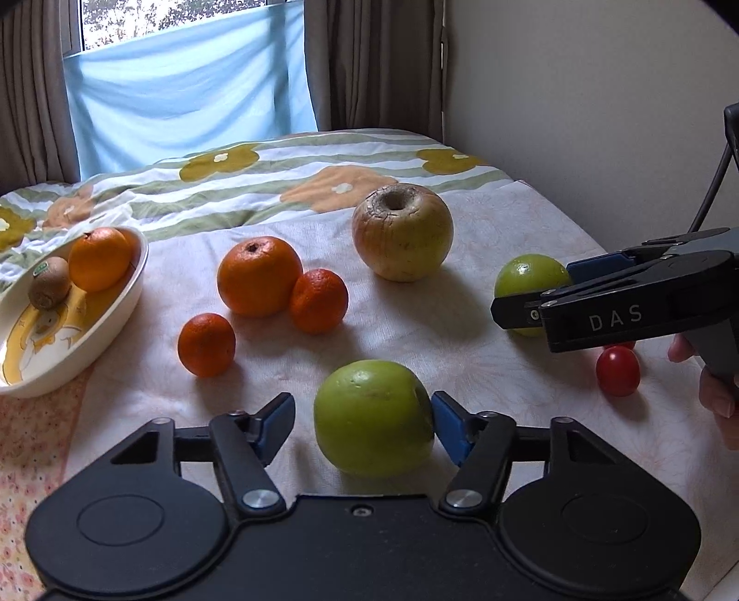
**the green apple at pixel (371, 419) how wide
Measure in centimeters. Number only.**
4.6

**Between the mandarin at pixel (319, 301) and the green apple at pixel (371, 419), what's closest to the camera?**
green apple

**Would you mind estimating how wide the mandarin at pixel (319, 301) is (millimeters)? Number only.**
35

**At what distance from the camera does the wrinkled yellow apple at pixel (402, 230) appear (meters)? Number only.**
0.214

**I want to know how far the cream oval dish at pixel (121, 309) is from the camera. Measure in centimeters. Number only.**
19.1

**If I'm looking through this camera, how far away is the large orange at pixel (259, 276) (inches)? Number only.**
8.0

